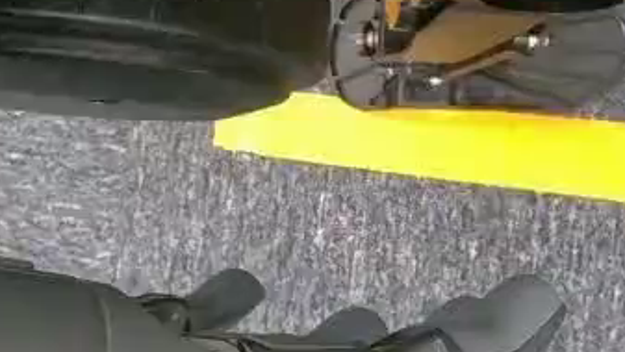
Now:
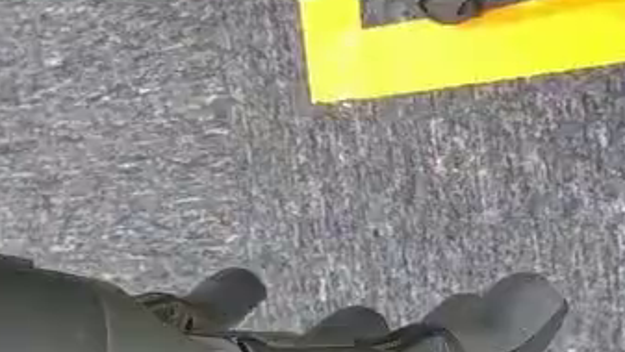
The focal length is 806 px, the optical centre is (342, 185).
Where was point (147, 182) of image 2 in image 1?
[31, 178]
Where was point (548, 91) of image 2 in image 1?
[433, 195]
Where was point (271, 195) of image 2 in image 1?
[153, 222]
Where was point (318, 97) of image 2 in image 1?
[219, 141]
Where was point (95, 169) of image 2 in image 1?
out of view
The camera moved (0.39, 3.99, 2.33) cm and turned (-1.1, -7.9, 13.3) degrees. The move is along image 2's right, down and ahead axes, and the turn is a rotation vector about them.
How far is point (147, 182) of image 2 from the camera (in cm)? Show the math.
Same point in image 1: (31, 178)
Lens distortion: small
Corrected for the turn = (31, 178) rotated by (1.1, 7.9, -13.3) degrees = (157, 219)
Shift in y = 219 - 182 = 37 px
Pixels from centre = 219 - 185 = 34 px
Depth = (focal length * move down - pixels from centre * move ahead) / shift = (806 * 3.99 - 34 * 2.33) / 37 = (3215.94 - 79.22) / 37 = 3136.72 / 37 = 84.8 cm
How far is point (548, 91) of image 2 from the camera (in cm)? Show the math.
Same point in image 1: (433, 195)
Lens distortion: small
Corrected for the turn = (433, 195) rotated by (1.1, 7.9, -13.3) degrees = (545, 145)
Shift in y = 145 - 91 = 54 px
Pixels from centre = 145 - 185 = -40 px
Depth = (focal length * move down - pixels from centre * move ahead) / shift = (806 * 3.99 - (-40) * 2.33) / 54 = (3215.94 - (-93.2)) / 54 = 3309.14 / 54 = 61.3 cm
